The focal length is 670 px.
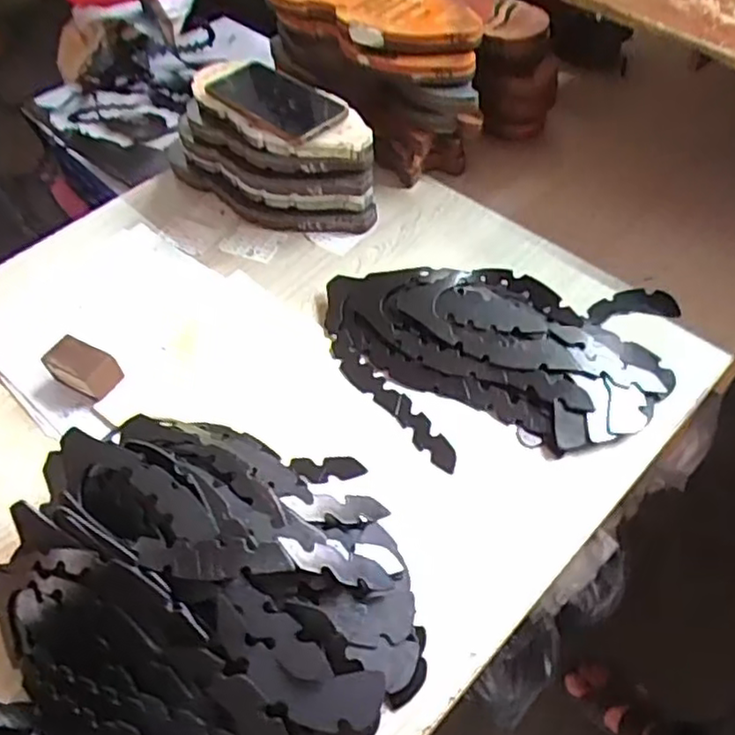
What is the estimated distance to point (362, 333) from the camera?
65.2 centimetres

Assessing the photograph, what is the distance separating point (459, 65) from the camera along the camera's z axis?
2.354 feet

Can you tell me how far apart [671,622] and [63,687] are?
886 millimetres

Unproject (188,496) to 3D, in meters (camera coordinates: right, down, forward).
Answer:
(-0.123, 0.089, 0.462)

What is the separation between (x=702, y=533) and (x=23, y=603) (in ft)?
2.924

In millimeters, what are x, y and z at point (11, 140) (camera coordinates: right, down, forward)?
(-875, -559, 1654)

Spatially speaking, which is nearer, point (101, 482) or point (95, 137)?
point (101, 482)

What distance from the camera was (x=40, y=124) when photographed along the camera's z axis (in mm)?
1614

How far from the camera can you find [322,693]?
427mm

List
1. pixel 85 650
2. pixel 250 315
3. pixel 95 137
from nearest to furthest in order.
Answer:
pixel 85 650 < pixel 250 315 < pixel 95 137

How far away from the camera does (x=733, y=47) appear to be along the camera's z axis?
1.956ft

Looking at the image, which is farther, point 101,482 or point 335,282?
point 335,282

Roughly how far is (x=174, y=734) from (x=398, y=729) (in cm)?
14.8

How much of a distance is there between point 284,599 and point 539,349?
32.1cm

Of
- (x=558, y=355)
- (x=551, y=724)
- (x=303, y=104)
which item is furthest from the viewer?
(x=551, y=724)

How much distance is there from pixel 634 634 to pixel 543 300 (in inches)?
25.49

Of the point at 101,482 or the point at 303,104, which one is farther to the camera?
the point at 303,104

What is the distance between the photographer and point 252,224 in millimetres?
805

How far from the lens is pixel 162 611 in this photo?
439mm

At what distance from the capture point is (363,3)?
31.37 inches

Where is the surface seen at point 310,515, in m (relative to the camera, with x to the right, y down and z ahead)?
(-0.042, 0.111, 0.501)

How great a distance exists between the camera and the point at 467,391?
1.994 feet

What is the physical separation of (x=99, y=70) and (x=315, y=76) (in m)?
1.187
